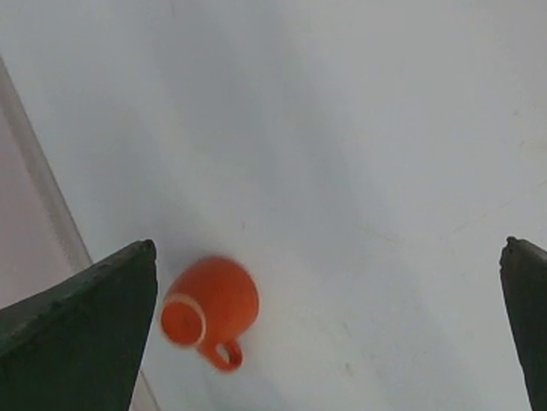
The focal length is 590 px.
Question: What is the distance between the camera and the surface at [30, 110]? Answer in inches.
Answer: approx. 20 inches

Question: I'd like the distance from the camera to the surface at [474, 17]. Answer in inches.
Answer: approx. 14 inches

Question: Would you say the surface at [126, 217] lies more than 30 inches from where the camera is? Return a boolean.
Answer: false

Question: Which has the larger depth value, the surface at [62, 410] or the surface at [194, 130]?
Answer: the surface at [194, 130]

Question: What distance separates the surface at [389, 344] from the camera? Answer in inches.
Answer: approx. 16 inches

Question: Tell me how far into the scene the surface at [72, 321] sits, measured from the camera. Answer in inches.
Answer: approx. 4 inches

